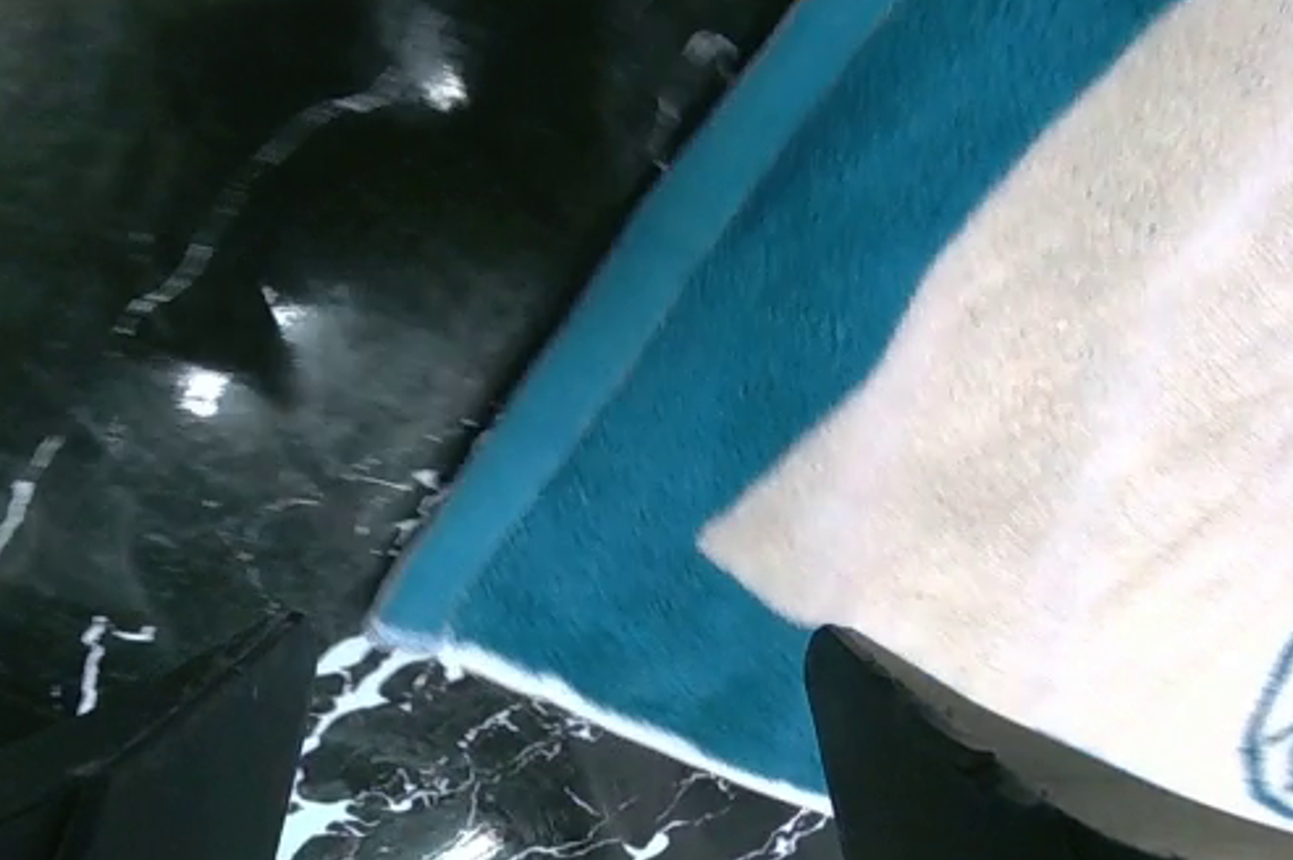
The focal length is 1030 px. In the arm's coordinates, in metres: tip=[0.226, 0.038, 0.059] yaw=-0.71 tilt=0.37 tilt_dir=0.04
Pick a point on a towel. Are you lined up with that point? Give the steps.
Towel: at (1021, 389)
Where the gripper would land: (489, 466)
Error right in the image: about 0.112 m
Error up in the image: about 0.001 m
Image right, in the arm's axes = (cos(yaw), sin(yaw)) = (cos(-0.71), sin(-0.71)) = (0.758, -0.652)
Image up, in the arm's axes = (-sin(yaw), cos(yaw)) = (0.652, 0.758)
Move = error right * image right + error up * image up = 0.112 * (0.758, -0.652) + 0.001 * (0.652, 0.758) = (0.086, -0.072) m
Target = tip + move = (0.226, 0.038) + (0.086, -0.072) = (0.312, -0.034) m
Distance to move = sqrt(0.086^2 + (-0.072)^2) = 0.112 m
Lined up (within 0.02 m)? 0.112 >= 0.02, so no
